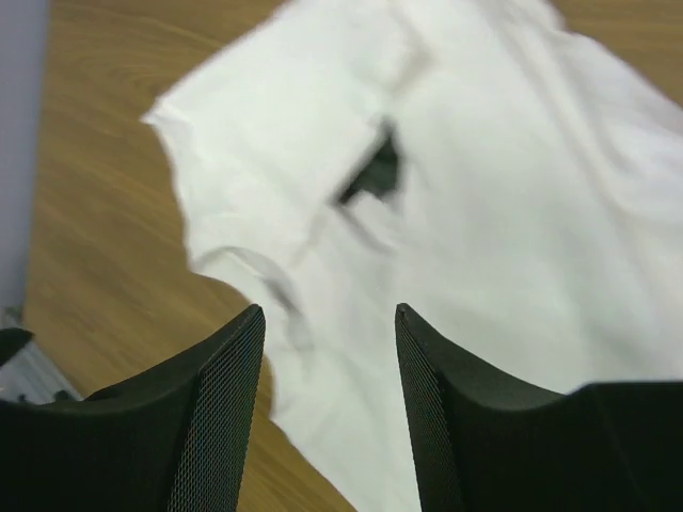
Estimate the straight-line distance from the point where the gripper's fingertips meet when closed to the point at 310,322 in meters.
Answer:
0.166

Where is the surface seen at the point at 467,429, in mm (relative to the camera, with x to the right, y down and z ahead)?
(18, 26, 62)

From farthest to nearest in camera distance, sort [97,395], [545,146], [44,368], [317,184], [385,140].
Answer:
[44,368]
[317,184]
[385,140]
[545,146]
[97,395]

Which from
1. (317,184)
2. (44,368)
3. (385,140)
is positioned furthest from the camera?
(44,368)

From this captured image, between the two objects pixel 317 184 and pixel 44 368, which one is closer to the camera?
pixel 317 184

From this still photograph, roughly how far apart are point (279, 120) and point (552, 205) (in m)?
0.196

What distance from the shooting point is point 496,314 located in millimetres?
236

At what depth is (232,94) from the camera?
332 millimetres

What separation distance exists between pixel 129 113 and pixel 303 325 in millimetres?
283

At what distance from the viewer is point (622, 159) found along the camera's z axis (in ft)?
0.651

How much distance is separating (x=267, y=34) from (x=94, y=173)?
0.273 meters

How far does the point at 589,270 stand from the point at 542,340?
0.044 m

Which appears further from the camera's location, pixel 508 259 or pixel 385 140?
pixel 385 140

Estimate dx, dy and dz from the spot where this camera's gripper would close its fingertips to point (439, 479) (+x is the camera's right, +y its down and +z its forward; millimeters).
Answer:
(25, 24, -66)

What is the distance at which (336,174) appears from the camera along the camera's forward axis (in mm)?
286

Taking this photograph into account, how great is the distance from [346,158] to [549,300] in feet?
0.498

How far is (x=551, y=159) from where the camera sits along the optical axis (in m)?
0.215

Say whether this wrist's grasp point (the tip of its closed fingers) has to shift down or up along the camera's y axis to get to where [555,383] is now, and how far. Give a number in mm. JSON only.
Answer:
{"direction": "down", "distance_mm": 47}

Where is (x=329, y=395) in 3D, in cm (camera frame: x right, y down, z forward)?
(-1.1, 10.1, 30.8)

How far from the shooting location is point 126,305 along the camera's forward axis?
445 mm

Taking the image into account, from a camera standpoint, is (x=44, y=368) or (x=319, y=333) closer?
(x=319, y=333)

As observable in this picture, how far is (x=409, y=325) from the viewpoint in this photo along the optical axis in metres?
0.120

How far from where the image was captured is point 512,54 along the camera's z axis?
0.722 feet

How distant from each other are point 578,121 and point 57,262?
58.0 cm

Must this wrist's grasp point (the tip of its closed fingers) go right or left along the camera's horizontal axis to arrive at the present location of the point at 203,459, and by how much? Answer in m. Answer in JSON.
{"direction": "left", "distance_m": 0.023}

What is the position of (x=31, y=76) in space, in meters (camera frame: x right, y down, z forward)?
(-0.402, -0.234, 0.532)

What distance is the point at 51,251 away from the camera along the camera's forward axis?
1.740 ft
